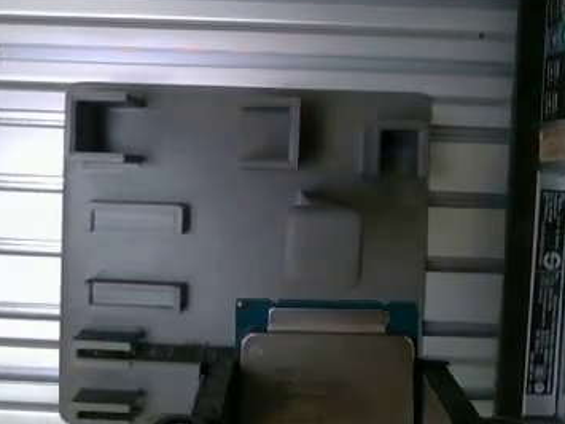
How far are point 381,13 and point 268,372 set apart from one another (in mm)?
275

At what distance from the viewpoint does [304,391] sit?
157mm

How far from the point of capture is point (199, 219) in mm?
376

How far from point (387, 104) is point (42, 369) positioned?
0.874ft

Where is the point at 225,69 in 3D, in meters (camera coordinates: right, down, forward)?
(-0.035, -0.086, 0.376)

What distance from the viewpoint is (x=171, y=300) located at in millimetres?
368

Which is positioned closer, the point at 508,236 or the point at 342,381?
the point at 342,381

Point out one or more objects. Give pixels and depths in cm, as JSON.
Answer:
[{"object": "cpu", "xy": [323, 399], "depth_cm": 15.7}, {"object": "tray", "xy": [245, 168], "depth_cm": 37.1}]

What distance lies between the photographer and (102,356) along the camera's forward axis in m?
0.36

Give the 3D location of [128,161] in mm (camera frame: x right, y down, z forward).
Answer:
(-86, -28, 348)

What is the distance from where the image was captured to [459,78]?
0.38 meters

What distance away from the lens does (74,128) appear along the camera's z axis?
0.34m

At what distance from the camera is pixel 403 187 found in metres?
0.38

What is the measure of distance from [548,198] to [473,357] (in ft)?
0.35

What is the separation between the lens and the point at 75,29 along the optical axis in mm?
375

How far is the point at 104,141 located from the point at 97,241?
60 mm
